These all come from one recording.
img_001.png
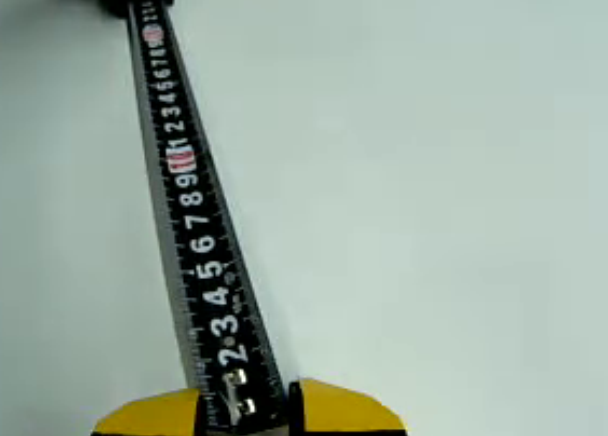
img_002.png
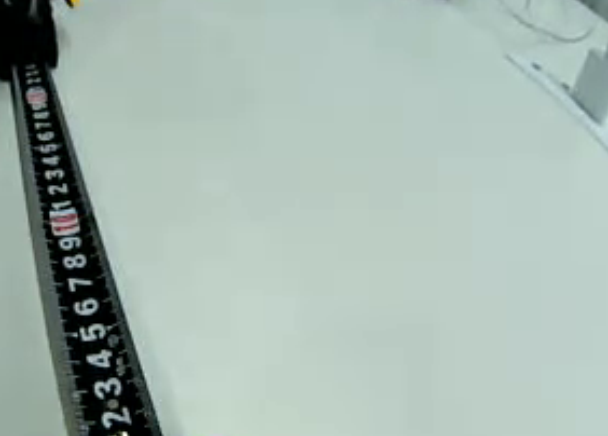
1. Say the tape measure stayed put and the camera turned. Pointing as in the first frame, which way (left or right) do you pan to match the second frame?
right
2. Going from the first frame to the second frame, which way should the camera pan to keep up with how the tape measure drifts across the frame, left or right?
left
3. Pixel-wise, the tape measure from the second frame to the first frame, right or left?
right
